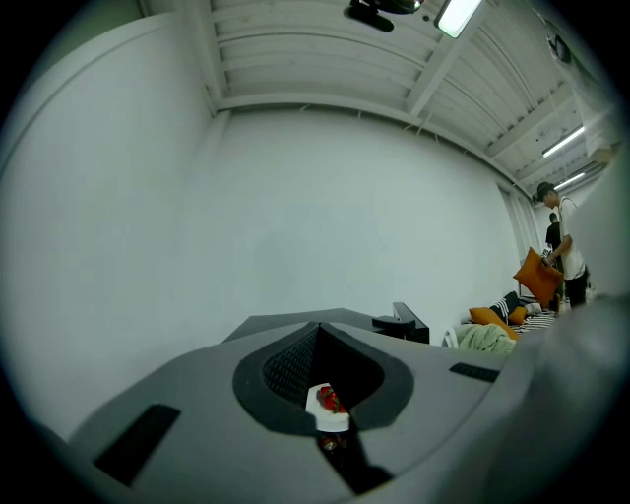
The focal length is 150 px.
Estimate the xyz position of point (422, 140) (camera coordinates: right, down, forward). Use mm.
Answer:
(1237, -1276, 1264)

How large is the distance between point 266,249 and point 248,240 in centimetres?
12.1

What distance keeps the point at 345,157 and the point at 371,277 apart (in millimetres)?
905

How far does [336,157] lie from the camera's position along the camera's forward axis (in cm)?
102.7

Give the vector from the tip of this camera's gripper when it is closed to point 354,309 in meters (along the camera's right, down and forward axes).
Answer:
(0.218, 0.293, 0.705)

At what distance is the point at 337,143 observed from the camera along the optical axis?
1063 millimetres

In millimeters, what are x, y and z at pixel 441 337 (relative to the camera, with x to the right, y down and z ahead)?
(950, 660, 829)

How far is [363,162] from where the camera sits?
41.26 inches

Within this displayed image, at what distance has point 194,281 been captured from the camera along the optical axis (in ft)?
2.403

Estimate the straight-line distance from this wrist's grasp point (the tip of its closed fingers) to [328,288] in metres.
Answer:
0.735

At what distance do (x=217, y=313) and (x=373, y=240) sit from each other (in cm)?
104.2

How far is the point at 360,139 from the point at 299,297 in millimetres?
1377

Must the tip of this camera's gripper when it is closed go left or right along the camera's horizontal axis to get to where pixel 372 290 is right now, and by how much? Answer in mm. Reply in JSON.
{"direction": "right", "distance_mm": 334}

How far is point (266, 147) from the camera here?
97.8 cm

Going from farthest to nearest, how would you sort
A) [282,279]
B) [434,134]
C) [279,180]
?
[434,134] > [279,180] > [282,279]

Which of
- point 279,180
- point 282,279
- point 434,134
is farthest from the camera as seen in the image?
point 434,134

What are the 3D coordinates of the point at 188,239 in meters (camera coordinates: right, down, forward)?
(-0.804, -0.066, 0.770)

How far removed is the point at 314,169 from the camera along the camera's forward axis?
977 millimetres

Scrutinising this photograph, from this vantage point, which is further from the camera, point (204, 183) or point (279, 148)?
point (279, 148)

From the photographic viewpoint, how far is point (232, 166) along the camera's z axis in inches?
35.84

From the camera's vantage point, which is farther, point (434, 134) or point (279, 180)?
point (434, 134)

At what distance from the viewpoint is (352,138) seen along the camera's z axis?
1101 millimetres

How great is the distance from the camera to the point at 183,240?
0.763 m

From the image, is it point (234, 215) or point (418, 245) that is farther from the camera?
point (418, 245)

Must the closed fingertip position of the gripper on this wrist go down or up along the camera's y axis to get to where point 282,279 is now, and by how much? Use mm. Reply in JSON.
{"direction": "down", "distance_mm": 108}

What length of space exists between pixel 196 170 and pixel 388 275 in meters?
1.560

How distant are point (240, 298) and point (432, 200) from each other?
1.636 m
